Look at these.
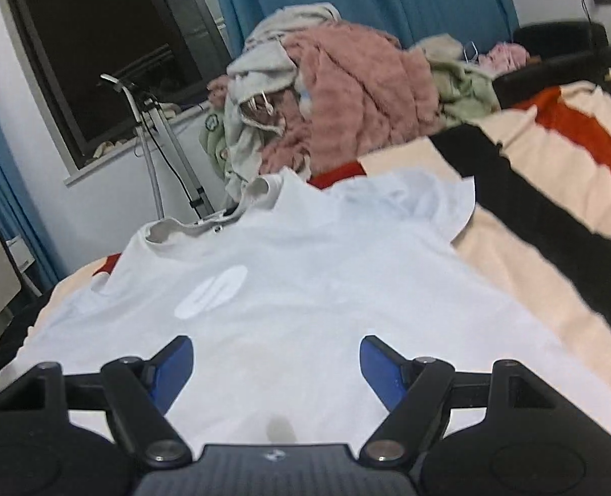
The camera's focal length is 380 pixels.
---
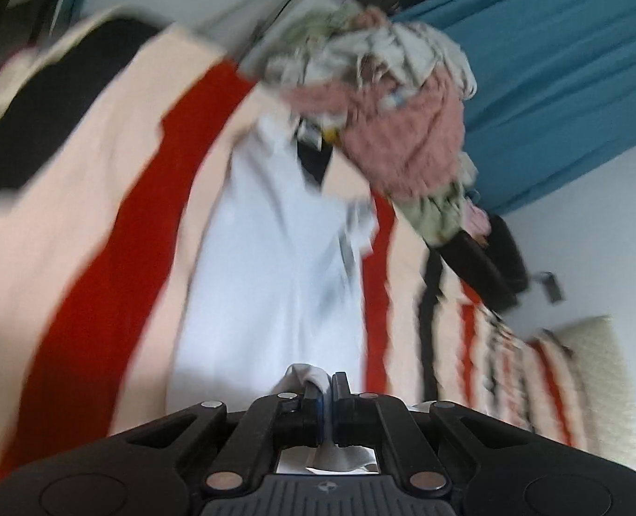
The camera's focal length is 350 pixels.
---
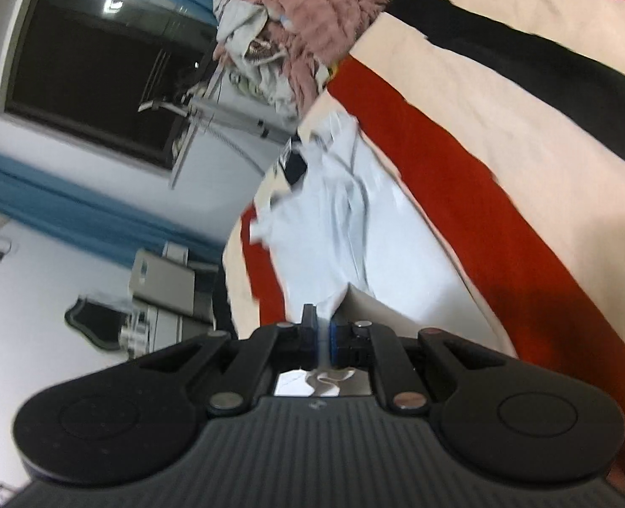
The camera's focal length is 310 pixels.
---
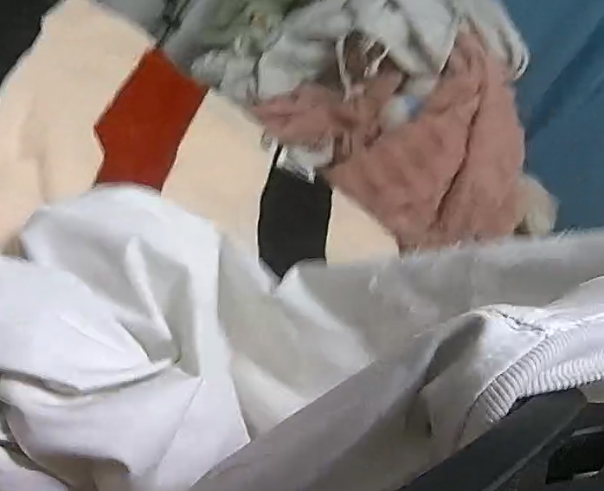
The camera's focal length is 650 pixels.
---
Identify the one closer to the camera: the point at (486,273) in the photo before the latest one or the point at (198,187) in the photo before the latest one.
the point at (486,273) in the photo before the latest one
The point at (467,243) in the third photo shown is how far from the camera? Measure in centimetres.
28.0 cm
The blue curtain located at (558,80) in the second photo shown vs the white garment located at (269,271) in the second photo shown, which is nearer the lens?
the white garment
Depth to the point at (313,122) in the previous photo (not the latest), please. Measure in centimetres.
61.5 cm
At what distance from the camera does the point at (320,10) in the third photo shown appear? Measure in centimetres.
81.2 cm
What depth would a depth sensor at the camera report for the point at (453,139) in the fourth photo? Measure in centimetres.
136.0 cm
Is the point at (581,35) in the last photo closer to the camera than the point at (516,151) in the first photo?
nope
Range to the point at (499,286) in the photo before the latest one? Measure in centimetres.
24.2 cm
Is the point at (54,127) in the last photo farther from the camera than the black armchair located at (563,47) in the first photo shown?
nope
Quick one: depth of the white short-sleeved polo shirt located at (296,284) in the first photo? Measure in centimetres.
37.6 cm
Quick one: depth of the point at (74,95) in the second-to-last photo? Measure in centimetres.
134.2 cm
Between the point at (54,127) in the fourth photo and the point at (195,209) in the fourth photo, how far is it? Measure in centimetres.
15.1 cm
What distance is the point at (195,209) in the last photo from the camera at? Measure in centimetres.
57.8 cm
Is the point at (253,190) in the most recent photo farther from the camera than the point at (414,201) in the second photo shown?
nope
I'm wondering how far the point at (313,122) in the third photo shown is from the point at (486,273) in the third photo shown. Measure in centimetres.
48.9 cm
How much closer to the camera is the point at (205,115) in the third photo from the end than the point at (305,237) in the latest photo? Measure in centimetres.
24.3 cm
